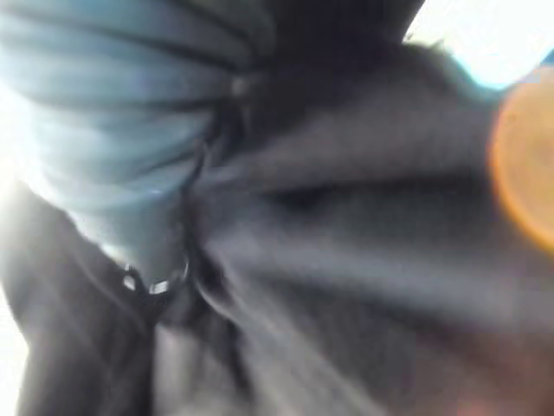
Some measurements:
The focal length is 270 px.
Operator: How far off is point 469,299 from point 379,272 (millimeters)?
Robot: 22 millimeters
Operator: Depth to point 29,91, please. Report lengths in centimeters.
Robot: 5.0 centimeters
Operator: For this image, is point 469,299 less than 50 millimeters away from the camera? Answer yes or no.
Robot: no
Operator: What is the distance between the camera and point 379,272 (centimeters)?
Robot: 8.3 centimeters
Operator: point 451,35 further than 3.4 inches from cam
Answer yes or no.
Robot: yes
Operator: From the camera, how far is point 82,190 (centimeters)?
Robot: 6.9 centimeters
